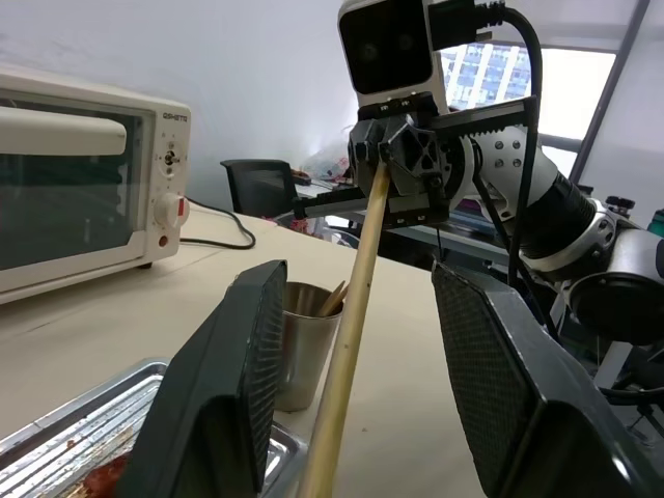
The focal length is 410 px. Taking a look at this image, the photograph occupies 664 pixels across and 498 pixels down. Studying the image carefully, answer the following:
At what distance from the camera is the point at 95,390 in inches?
10.49

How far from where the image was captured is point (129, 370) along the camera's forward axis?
29.3 centimetres

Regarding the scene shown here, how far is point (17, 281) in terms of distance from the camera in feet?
1.063

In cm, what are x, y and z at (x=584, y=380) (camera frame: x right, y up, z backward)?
(3.9, -1.9, -6.1)

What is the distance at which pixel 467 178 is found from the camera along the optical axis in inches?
9.60

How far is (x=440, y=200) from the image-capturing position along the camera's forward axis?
0.204 meters

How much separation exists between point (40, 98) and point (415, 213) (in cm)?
29.1

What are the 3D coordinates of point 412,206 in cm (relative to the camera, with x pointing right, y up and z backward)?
(4.2, 2.3, -20.7)

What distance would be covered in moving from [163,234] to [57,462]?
0.964 feet

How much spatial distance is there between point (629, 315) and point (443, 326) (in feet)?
0.893

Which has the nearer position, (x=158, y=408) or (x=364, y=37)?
(x=158, y=408)

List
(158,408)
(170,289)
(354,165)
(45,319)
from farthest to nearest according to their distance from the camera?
(170,289) > (45,319) > (354,165) > (158,408)

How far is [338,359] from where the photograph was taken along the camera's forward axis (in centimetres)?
8.9

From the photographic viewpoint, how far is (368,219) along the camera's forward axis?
131mm

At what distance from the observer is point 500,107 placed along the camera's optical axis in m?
0.174

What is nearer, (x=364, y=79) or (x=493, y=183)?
(x=364, y=79)

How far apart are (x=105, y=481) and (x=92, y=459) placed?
2.8 centimetres

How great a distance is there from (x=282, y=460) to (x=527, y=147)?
23.0 cm

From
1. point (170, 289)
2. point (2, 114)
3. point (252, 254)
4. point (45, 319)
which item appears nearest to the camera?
point (2, 114)

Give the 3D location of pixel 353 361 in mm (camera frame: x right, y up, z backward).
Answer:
(5, -24, -90)

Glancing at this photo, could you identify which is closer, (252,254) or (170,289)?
(170,289)

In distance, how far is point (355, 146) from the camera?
0.170m
